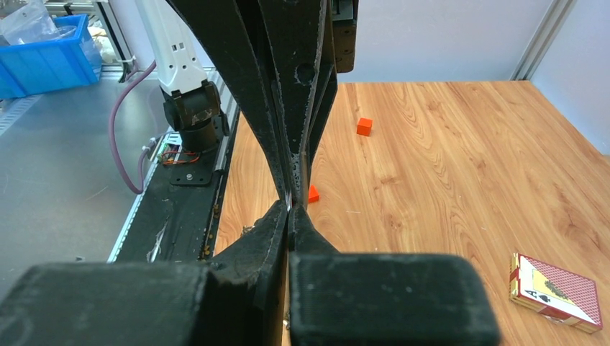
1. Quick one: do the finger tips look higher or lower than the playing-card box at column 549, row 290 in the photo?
In the photo, the finger tips appear higher than the playing-card box at column 549, row 290.
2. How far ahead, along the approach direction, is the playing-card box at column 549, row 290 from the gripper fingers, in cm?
5.2 centimeters along the approach axis.
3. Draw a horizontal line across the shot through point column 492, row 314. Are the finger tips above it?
Yes.
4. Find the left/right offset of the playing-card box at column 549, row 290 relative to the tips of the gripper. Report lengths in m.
About 0.320 meters to the right.
